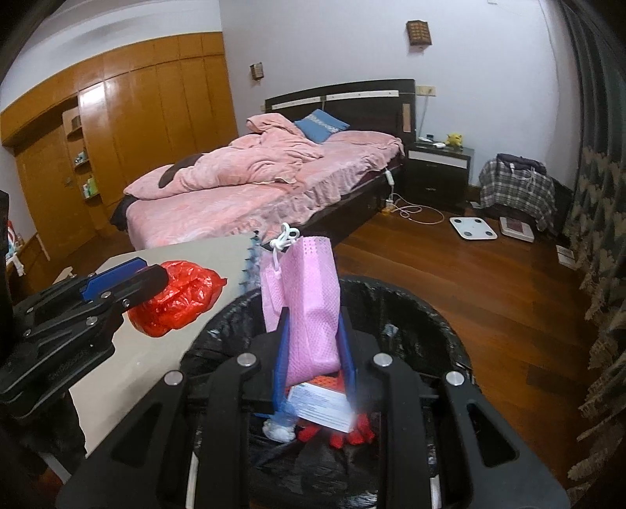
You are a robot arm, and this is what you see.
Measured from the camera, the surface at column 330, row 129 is 2.01 meters away.
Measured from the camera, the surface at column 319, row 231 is 1.21 meters away.
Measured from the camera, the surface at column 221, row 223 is 0.84 meters away.
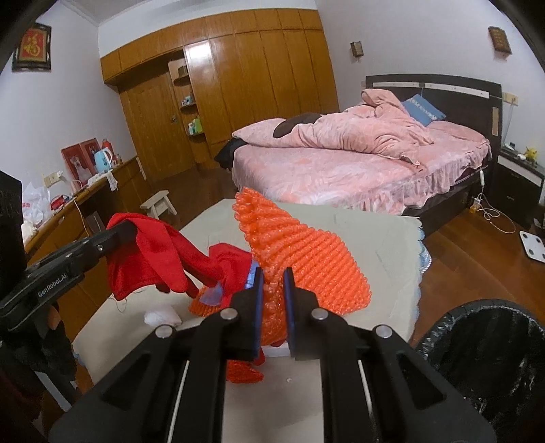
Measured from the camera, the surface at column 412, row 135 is 0.90 meters away.
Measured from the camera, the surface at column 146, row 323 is 0.30 meters away.
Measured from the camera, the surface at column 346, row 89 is 2.74 meters away.
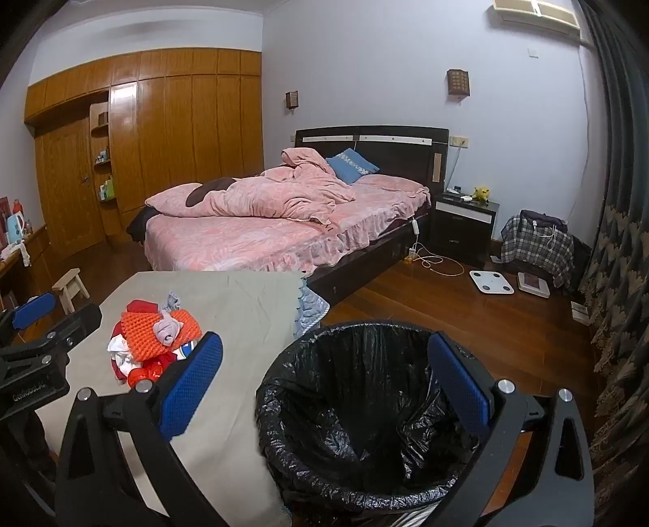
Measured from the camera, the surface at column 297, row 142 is 2.92 meters away.
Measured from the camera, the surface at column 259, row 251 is 0.94 meters away.
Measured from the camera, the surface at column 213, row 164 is 3.06 meters away.
